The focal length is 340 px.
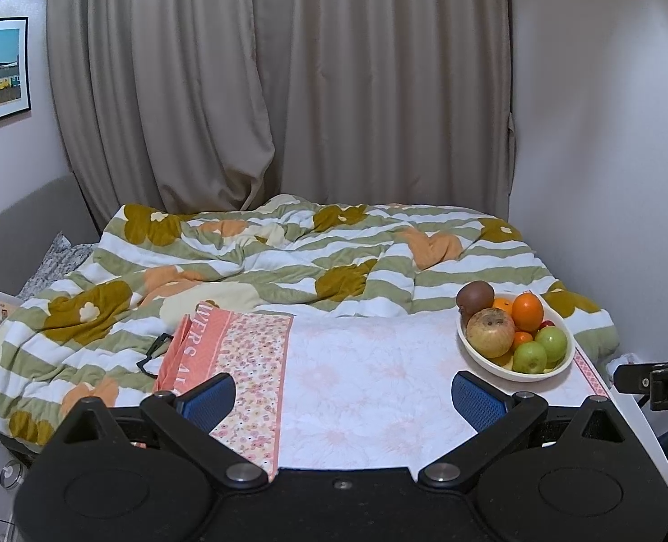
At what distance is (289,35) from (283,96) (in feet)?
0.956

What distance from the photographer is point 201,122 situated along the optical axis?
1.295 metres

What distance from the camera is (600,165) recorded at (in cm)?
80.3

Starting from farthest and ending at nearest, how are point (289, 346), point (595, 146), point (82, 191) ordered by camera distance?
point (82, 191) > point (595, 146) > point (289, 346)

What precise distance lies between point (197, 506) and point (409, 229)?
1175 mm

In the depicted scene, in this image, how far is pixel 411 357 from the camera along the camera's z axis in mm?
474

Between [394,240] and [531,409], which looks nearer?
[531,409]

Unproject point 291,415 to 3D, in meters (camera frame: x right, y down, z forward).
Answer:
(-0.054, 0.182, 0.396)

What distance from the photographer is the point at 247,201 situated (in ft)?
4.909

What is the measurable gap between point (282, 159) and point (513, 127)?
1071 mm

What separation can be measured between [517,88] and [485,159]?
416 mm

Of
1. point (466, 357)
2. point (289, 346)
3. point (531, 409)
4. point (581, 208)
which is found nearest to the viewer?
point (531, 409)

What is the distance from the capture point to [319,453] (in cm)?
34.8

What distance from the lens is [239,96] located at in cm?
122.8

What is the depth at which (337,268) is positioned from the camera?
1.050 metres

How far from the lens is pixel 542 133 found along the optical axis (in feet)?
3.596

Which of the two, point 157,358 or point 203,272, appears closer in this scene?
point 157,358

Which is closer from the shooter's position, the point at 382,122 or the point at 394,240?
the point at 394,240

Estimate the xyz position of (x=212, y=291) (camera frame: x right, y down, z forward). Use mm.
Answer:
(-341, 55, 907)

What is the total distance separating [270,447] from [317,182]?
138.0 centimetres

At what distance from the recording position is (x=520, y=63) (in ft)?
3.645

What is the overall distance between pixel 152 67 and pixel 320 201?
1.051 metres

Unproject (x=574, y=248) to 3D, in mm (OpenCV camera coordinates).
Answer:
(878, -103, 1008)
